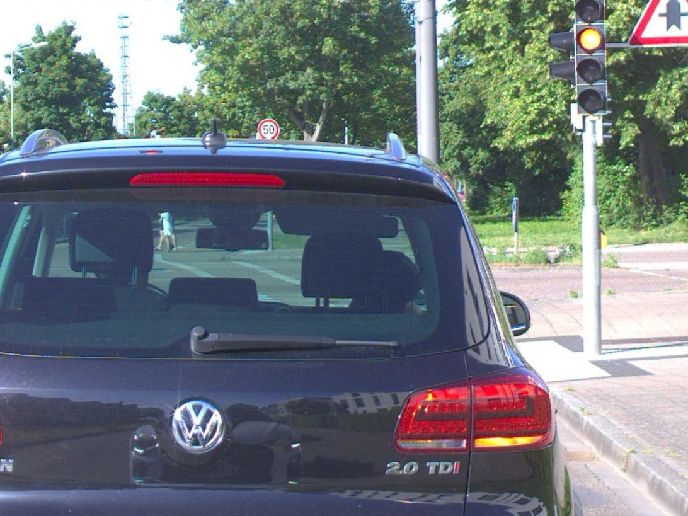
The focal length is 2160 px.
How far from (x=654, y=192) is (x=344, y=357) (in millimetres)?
50072

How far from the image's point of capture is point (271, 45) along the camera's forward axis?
67182mm

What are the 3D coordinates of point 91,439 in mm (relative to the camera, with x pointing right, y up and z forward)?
(-548, -390, 4691)

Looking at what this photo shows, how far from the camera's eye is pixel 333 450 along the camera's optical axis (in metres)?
4.63

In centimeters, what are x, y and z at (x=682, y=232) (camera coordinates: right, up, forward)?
(779, 58, 4970)

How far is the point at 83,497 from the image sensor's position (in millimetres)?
4703

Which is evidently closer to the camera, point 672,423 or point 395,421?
point 395,421

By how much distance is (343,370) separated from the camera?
4.77m

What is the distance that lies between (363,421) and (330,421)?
7cm

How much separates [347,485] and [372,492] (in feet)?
0.29

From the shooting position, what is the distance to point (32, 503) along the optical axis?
4.81m

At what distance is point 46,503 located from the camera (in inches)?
188

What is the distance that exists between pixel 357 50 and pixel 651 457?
55.5 metres

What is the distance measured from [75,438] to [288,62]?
63.3m

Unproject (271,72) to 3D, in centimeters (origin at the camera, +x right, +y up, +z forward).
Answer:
(-231, 585, 6827)

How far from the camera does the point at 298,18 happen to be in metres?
66.1

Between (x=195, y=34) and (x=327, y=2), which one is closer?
(x=327, y=2)

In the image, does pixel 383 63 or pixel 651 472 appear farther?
pixel 383 63

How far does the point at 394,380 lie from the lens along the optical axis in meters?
4.71

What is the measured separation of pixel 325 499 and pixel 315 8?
61.8m

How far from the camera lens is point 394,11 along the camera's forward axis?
65919mm

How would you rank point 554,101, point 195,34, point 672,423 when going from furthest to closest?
point 195,34, point 554,101, point 672,423

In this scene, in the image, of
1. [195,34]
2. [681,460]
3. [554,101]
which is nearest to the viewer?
[681,460]
